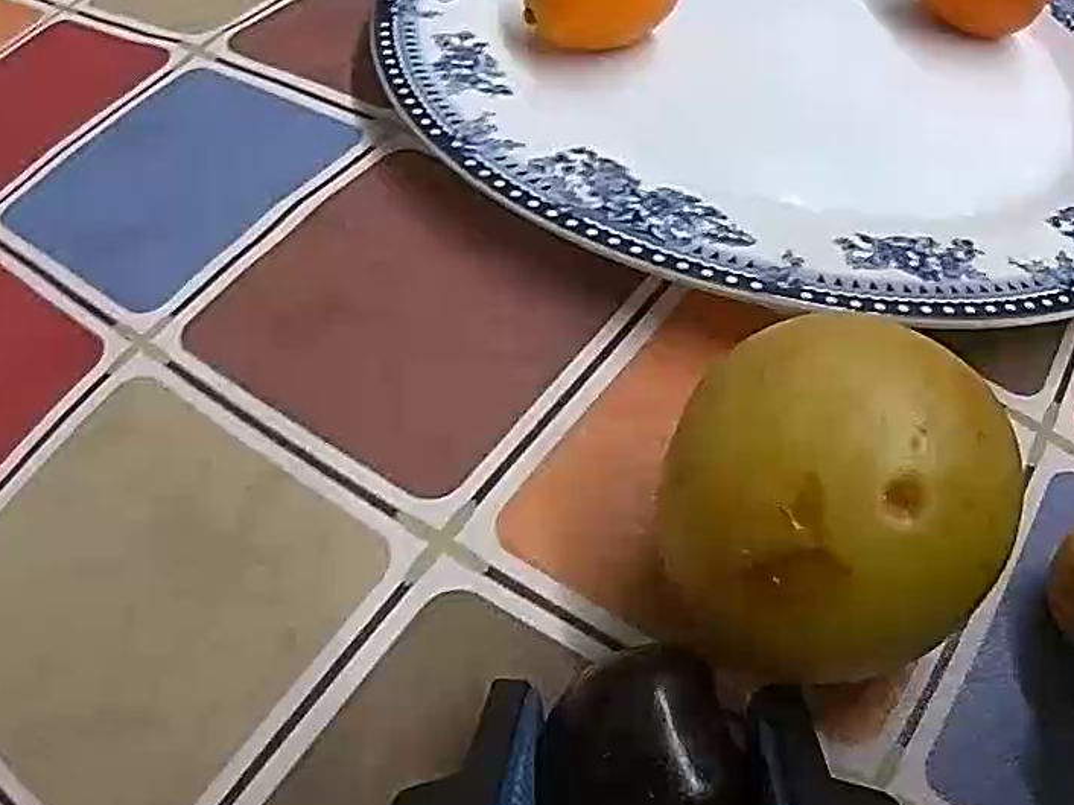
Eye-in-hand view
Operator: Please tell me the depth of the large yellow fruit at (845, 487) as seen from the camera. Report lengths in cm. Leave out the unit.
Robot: 9.9
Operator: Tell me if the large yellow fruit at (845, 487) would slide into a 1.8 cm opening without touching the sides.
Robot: nope
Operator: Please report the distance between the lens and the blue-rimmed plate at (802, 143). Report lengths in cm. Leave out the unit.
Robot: 19.1
